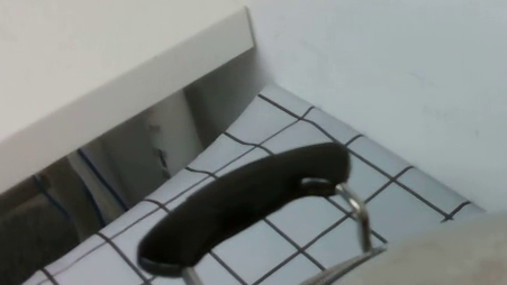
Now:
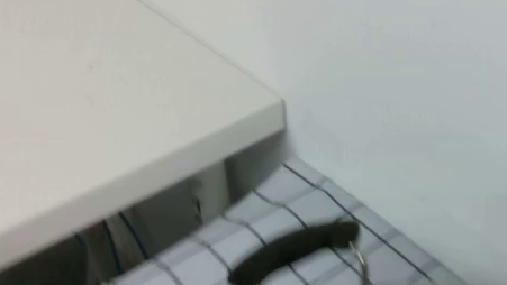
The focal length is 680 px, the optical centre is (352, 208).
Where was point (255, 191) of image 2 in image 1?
[226, 132]
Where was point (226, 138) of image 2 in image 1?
[172, 65]
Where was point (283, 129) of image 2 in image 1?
[253, 48]
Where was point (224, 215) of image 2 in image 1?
[187, 168]
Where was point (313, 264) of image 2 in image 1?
[303, 220]
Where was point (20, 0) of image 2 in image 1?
out of view
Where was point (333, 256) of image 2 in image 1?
[329, 206]
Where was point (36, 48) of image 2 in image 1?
out of view
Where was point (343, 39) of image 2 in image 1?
out of view
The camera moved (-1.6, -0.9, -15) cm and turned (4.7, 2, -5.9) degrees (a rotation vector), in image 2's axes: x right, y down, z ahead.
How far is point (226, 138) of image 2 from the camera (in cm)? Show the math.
Same point in image 1: (172, 65)
Lens distortion: small
With the camera's turn undone = (172, 65) rotated by (-4.7, -2, 5.9) degrees = (162, 102)
Shift in x = 162 − 226 = -64 px
Pixels from centre = 162 − 352 = -190 px
Depth = (focal length × move right − pixels from centre × move ahead) / shift = (680 × (-1.6) − (-190) × (-15)) / (-64) = (-1088 − 2850) / (-64) = -3938 / (-64) = 61.5 cm
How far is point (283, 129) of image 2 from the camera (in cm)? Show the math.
Same point in image 1: (253, 48)
Lens distortion: small
With the camera's turn undone = (253, 48) rotated by (-4.7, -2, 5.9) degrees = (244, 95)
Shift in x = 244 − 283 = -39 px
Pixels from centre = 244 − 352 = -108 px
Depth = (focal length × move right − pixels from centre × move ahead) / shift = (680 × (-1.6) − (-108) × (-15)) / (-39) = (-1088 − 1620) / (-39) = -2708 / (-39) = 69.4 cm
